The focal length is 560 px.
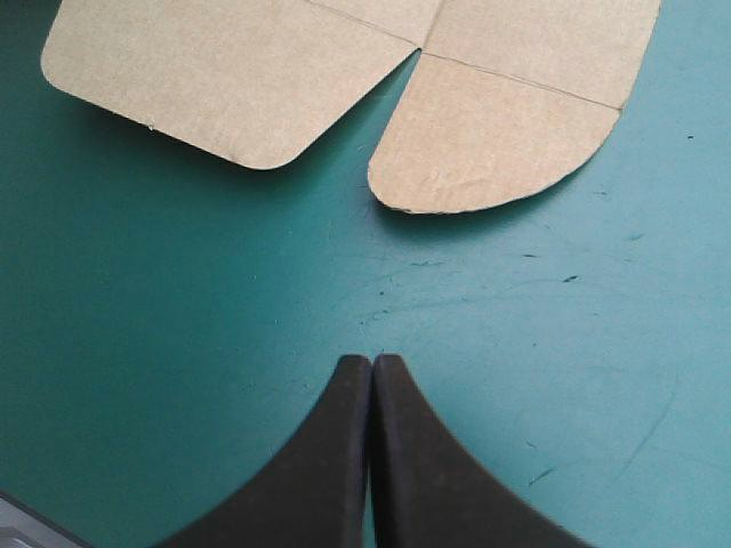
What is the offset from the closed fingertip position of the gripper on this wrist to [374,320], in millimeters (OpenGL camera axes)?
(3, 0, -123)

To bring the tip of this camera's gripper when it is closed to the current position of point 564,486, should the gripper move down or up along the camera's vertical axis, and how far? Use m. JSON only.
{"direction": "down", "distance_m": 0.060}

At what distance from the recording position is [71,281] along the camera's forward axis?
27.0 cm

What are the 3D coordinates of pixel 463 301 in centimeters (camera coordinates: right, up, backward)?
(4.3, -2.3, -24.3)

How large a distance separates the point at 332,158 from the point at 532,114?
94 mm

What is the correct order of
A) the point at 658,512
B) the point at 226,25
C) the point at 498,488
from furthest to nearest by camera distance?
the point at 226,25 → the point at 658,512 → the point at 498,488

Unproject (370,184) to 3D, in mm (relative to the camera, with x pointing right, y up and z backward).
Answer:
(3, 29, -255)

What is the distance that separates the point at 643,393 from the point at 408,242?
0.11 m

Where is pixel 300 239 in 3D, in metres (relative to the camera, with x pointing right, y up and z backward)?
(-0.029, 0.004, -0.261)

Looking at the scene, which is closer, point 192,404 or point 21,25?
point 192,404

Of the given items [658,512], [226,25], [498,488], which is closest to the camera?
[498,488]

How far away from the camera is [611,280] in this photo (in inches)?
9.34

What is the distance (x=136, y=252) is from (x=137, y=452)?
0.09 metres

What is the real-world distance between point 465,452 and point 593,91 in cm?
22.0

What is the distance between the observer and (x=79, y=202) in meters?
0.28

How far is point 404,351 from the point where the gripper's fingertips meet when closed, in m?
0.12

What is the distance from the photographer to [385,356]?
0.387ft

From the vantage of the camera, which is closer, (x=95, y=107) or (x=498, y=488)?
(x=498, y=488)

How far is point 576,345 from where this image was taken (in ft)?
0.76

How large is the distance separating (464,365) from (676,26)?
186 mm

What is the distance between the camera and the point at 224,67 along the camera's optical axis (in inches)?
11.01

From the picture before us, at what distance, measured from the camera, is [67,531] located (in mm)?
238

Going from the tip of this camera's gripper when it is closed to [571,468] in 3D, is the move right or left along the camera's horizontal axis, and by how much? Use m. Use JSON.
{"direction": "right", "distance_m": 0.079}

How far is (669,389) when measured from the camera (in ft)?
0.73

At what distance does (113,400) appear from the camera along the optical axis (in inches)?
9.89

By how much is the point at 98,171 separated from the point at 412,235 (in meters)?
0.16
